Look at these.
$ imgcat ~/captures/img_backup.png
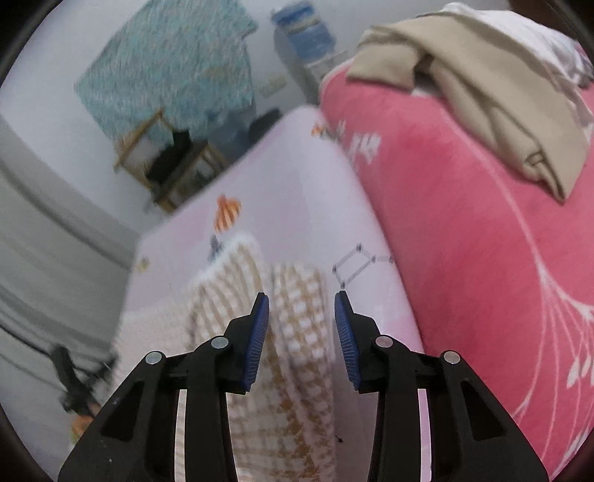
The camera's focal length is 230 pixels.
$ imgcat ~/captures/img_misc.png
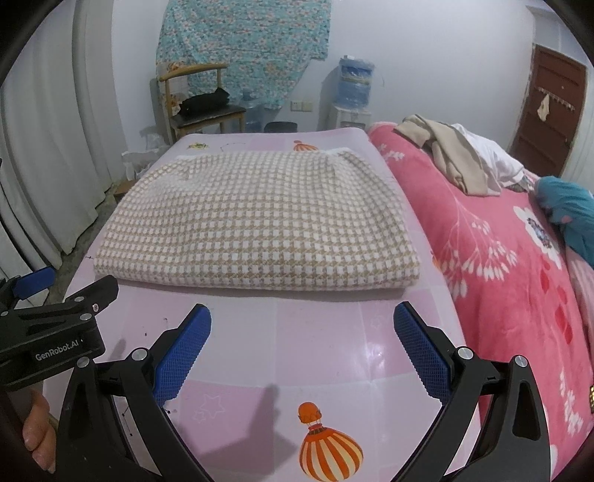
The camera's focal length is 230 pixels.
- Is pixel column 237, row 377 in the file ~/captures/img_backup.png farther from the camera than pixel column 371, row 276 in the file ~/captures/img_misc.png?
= No
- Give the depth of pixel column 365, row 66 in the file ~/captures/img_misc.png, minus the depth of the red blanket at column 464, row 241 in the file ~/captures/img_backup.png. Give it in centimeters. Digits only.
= 99.3
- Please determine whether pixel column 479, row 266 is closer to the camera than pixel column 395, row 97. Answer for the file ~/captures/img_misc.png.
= Yes
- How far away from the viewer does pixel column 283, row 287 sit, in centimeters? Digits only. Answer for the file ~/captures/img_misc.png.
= 24.9
